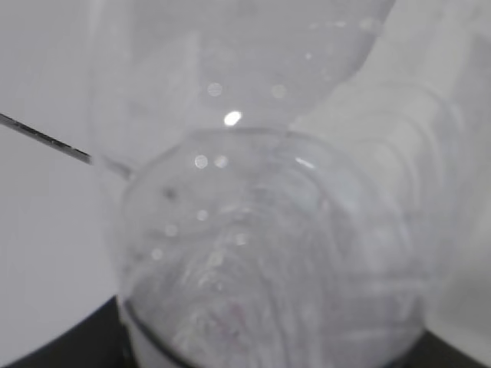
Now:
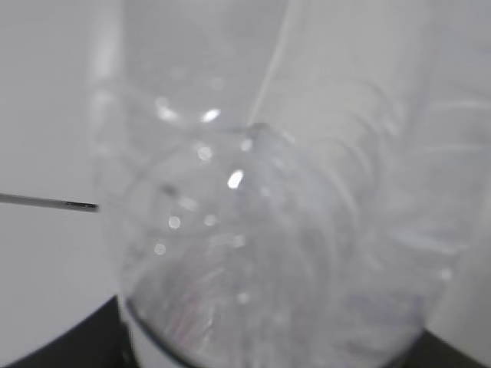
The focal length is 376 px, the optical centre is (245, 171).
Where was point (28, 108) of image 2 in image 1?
[16, 13]
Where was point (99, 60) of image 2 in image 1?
out of view
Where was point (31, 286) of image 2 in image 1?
out of view
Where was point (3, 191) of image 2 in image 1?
out of view
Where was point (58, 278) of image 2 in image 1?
out of view
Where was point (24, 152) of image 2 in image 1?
out of view
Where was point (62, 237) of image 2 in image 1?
[3, 158]
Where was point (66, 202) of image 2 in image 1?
[20, 124]
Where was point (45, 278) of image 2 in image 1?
out of view
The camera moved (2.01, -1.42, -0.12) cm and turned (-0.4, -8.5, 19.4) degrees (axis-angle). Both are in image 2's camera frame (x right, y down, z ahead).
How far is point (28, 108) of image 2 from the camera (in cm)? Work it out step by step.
Same point in image 1: (16, 13)
Lens distortion: small
With the camera's turn undone = (16, 13) rotated by (0.4, 8.5, -19.4) degrees = (50, 92)
Shift in x = 50 - 28 = 22 px
Pixels from centre = 50 - 245 = -195 px
Depth = (focal length × move right - pixels from centre × move ahead) / shift = (376 × 2.01 - (-195) × (-0.12)) / 22 = (755.76 - 23.4) / 22 = 732.36 / 22 = 33.3 cm
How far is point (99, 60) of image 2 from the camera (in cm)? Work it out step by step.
Same point in image 1: out of view, so can't triangulate
Depth by eye ≈ 33.8 cm
